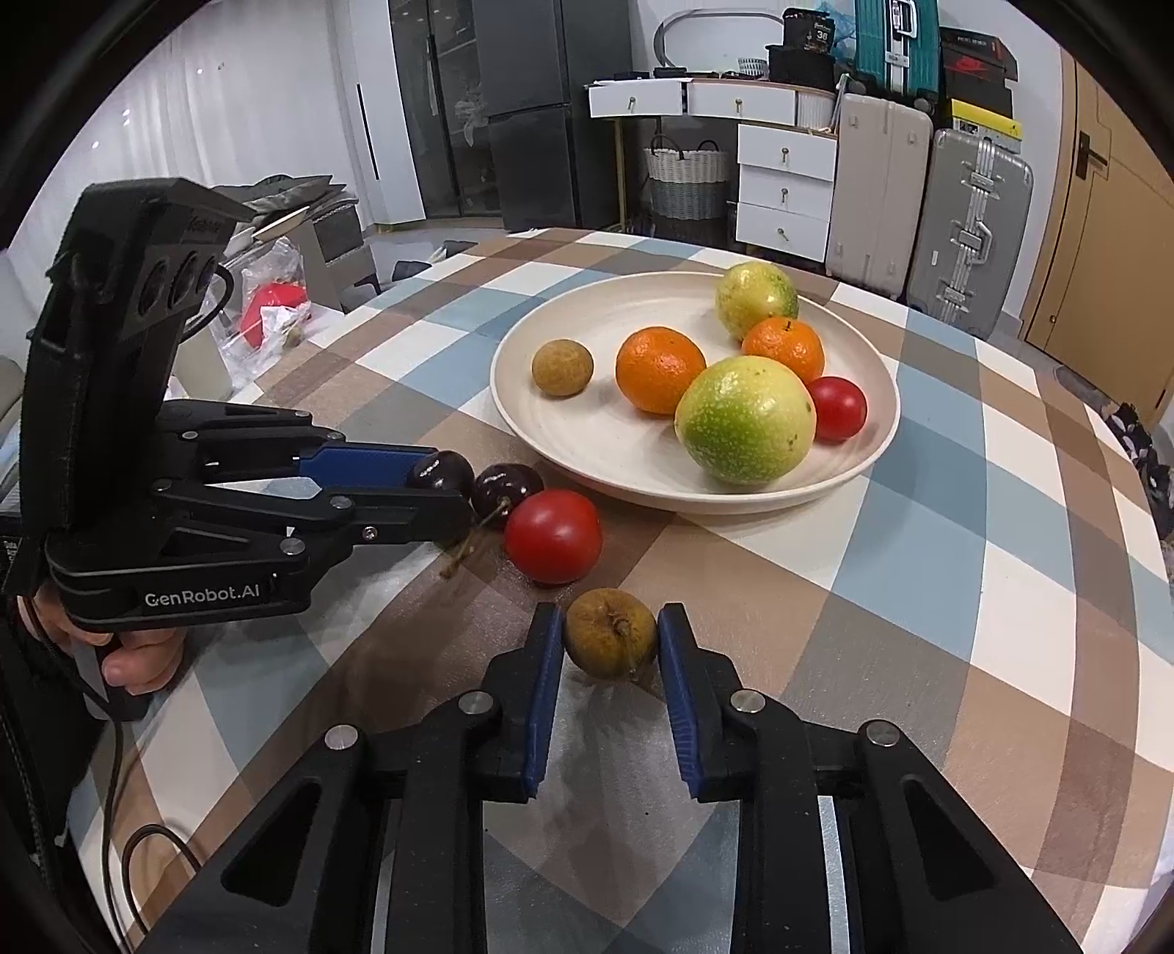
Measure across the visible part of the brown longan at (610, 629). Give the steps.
Actual size: about 2.9 cm
Edges: (610, 588), (610, 680)
Size in pixels = 680 - 588 = 92 px
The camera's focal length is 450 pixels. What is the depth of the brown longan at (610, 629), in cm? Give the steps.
Distance from the camera = focal length * actual size / size in pixels = 450 * 2.9 / 92 = 14.2 cm
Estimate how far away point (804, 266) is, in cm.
164.9
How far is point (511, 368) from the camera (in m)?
0.251
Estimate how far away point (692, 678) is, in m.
0.090
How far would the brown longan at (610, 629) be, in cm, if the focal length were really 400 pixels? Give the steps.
Distance from the camera = focal length * actual size / size in pixels = 400 * 2.9 / 92 = 12.6 cm
